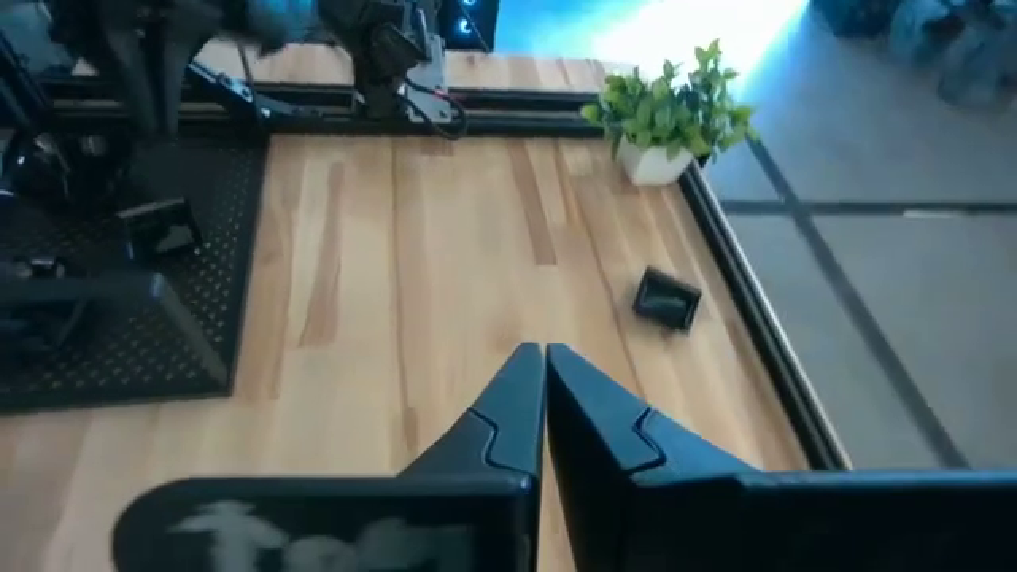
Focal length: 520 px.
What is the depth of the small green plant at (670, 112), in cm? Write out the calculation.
Physical size: about 13.2 cm
Edge pixels: (605, 134), (729, 93)
Apparent size = sqrt((729 - 605)^2 + (134 - 93)^2) = 131 px
Distance from the camera = focal length * physical size / apparent size = 520 * 13.2 / 131 = 52.4 cm
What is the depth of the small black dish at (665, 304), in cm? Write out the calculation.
Physical size: about 6.0 cm
Edge pixels: (639, 288), (695, 314)
Apparent size = sqrt((695 - 639)^2 + (314 - 288)^2) = 62 px
Distance from the camera = focal length * physical size / apparent size = 520 * 6.0 / 62 = 50.3 cm
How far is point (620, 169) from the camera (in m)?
0.65
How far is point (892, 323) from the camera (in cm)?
169.8
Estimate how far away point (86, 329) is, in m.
0.43
